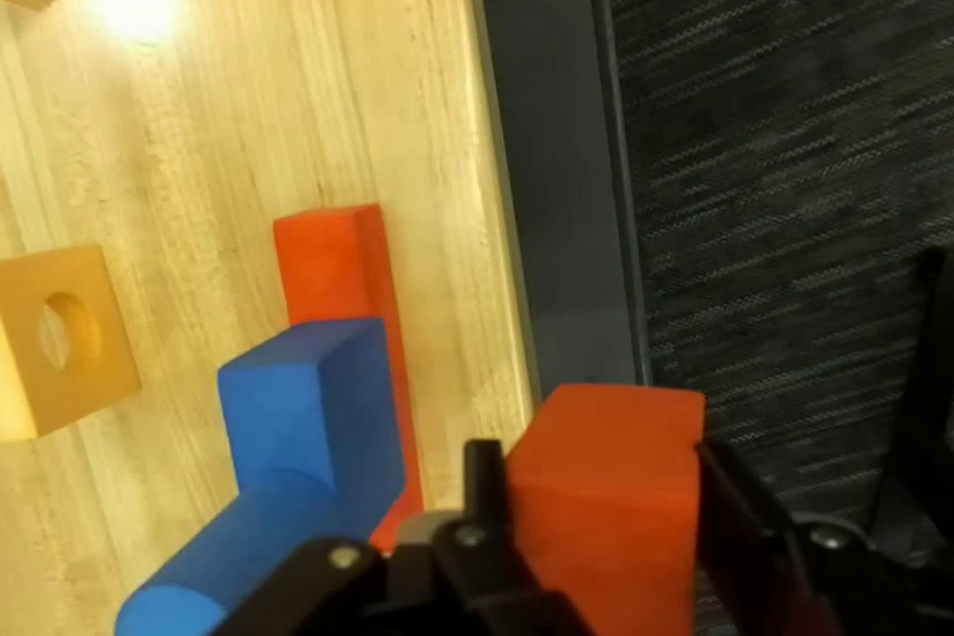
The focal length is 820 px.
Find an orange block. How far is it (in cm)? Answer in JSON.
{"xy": [603, 467], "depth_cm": 16.2}
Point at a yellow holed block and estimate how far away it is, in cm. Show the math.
Position in the image: (37, 395)
Edge pixels: (21, 256), (71, 421)
Apparent size = sqrt((71 - 21)^2 + (421 - 256)^2) = 172 px
True size ≈ 7.3 cm
Depth = focal length * true size / apparent size = 820 * 7.3 / 172 = 34.8 cm
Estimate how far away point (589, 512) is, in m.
0.155
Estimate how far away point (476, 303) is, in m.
0.361
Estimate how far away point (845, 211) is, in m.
1.222
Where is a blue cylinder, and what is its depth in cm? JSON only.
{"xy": [280, 512], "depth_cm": 24.8}
